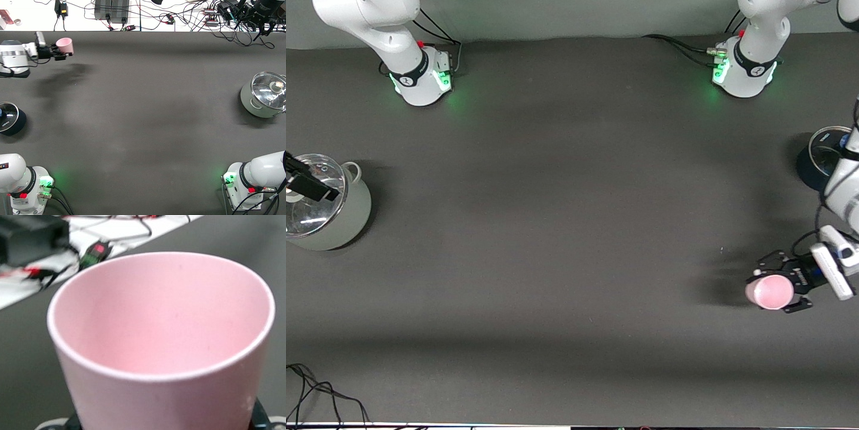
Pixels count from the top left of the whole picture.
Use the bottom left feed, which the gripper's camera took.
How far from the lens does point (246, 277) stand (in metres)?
0.116

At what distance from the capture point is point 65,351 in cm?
8.4

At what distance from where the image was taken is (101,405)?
0.288 feet

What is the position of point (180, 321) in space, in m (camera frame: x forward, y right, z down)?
(0.140, 0.016, -0.001)

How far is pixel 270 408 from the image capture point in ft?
1.094

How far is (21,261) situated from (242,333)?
0.475 metres

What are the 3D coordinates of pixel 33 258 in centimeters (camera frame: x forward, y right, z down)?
(54.4, -17.3, -10.3)

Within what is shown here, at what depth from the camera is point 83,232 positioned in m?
0.682

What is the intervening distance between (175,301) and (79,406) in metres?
0.057

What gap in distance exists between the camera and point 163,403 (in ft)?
0.256

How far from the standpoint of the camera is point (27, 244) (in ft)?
1.729

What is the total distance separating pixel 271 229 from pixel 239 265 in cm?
80.4

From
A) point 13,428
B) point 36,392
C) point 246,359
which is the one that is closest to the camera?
point 246,359

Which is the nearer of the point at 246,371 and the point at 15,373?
the point at 246,371

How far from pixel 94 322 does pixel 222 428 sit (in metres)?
0.059

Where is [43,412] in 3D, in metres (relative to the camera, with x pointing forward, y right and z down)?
(0.318, -0.087, 0.079)

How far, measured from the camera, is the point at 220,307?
129mm

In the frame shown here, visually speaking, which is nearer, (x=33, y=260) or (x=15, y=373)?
(x=15, y=373)

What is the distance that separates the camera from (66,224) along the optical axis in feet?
1.883

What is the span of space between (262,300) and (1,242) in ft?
1.586

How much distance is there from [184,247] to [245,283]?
561mm

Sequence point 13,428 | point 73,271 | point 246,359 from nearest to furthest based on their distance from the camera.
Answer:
point 246,359, point 13,428, point 73,271

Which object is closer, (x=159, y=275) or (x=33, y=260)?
(x=159, y=275)
